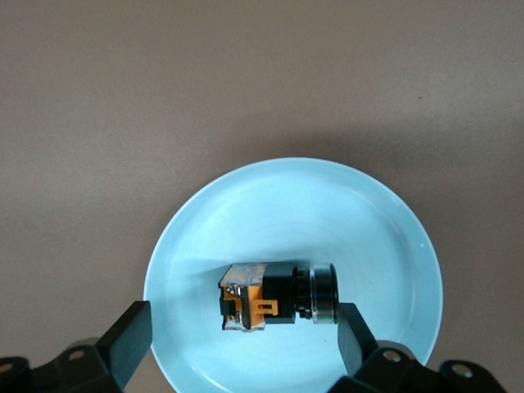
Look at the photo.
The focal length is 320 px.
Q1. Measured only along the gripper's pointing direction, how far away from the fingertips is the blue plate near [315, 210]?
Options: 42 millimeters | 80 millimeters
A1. 42 millimeters

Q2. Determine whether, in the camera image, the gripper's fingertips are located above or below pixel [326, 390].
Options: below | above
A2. above

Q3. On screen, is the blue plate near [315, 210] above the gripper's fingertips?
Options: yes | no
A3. yes

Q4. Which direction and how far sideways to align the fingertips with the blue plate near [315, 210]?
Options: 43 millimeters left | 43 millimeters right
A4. 43 millimeters right

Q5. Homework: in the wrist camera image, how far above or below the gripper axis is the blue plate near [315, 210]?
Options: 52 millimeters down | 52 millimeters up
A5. 52 millimeters up

